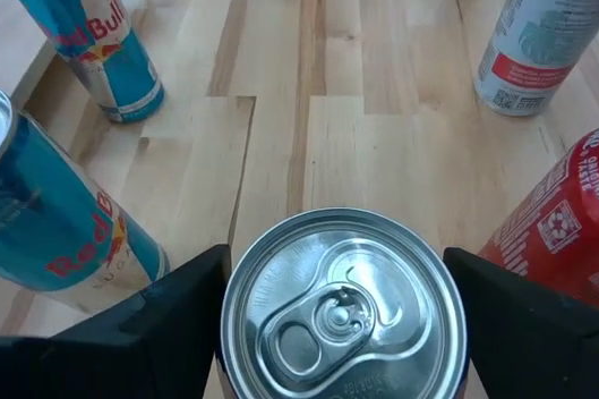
1. Moving left or right — which one takes the gripper toward the red can at (579,239)?
A: left
B: right
B: right
2. Does the red can at (579,239) need to move down or up in the image so that it reaches the silver-and-blue can at (80,17)?
A: down
B: up
B: up
3. which direction does the red can at (579,239) need to be dragged to reach the silver-and-blue can at (80,17), right or left?
A: left
B: right
A: left
4. Along the camera's depth axis, is the red can at (579,239) closer or farther than the silver-and-blue can at (80,17)?
A: farther
B: closer
B: closer
